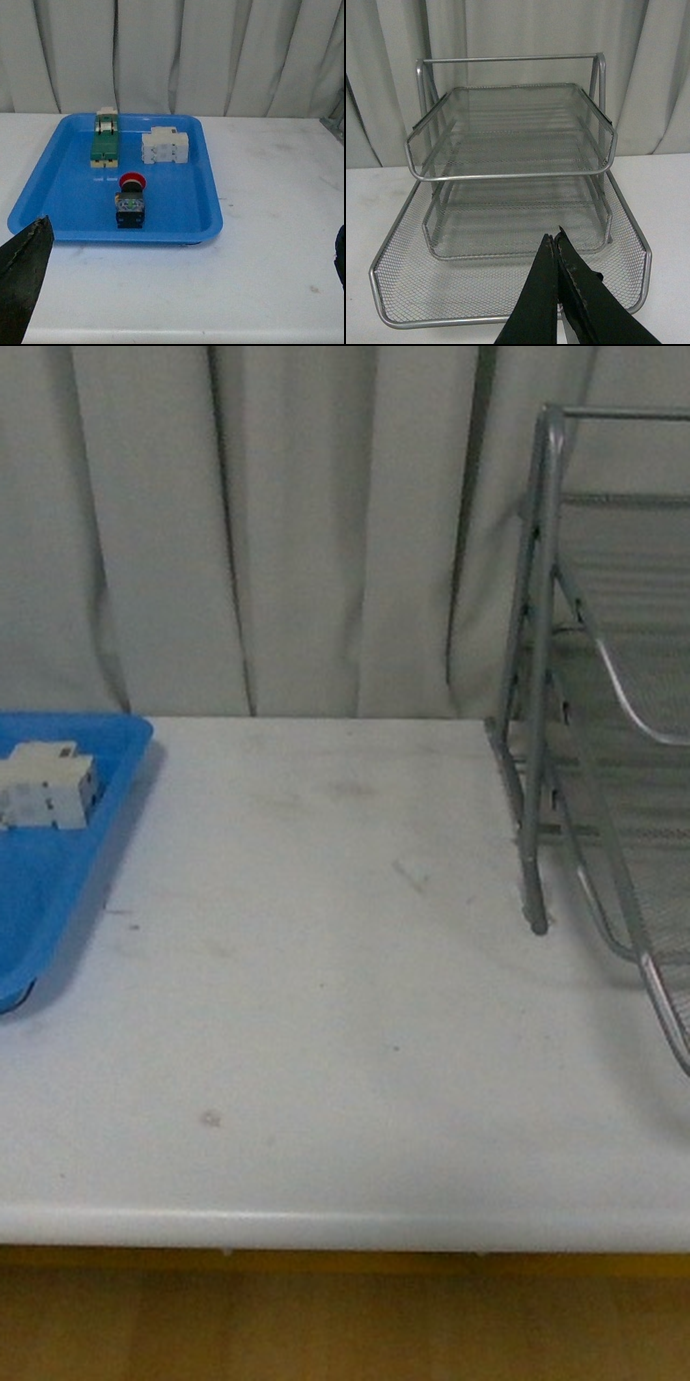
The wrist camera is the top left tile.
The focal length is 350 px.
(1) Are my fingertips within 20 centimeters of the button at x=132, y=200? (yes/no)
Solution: No.
